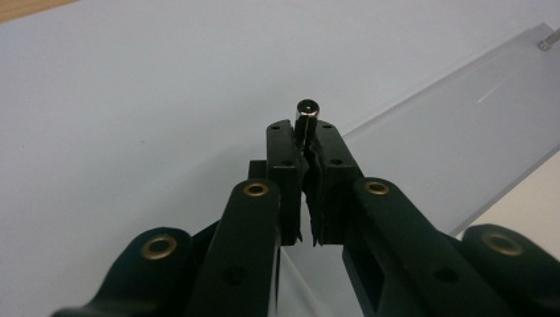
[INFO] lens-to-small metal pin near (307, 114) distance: 93 millimetres
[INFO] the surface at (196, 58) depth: 165 millimetres
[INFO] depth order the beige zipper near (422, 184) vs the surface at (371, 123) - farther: No beige zipper in this image
